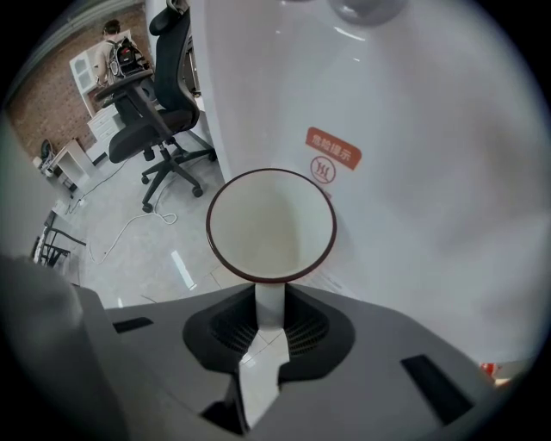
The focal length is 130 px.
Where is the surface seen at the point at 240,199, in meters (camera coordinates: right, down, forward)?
(-0.028, -0.015, 0.099)

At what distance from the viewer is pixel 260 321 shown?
90 mm

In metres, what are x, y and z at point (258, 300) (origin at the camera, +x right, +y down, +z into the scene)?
(-0.013, 0.061, 0.087)

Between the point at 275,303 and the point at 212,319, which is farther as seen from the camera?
the point at 275,303

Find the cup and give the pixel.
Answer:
[270,226]

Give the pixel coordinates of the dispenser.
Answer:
(414, 128)

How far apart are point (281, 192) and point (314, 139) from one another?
0.045m

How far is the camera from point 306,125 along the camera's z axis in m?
0.065

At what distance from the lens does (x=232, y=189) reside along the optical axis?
9.8 centimetres

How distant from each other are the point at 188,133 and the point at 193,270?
152.6cm

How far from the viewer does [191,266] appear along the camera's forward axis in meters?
0.566

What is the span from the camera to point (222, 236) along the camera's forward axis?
9.0 cm

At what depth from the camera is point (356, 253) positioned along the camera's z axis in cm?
8.8

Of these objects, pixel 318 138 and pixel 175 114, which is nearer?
pixel 318 138

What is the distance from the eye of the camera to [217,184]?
84.8 centimetres

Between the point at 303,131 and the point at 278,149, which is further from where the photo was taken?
the point at 278,149

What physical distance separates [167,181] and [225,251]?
117.2 centimetres

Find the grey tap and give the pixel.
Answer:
(365, 9)

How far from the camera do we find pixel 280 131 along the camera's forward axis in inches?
3.09

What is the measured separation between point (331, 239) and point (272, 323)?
82 mm
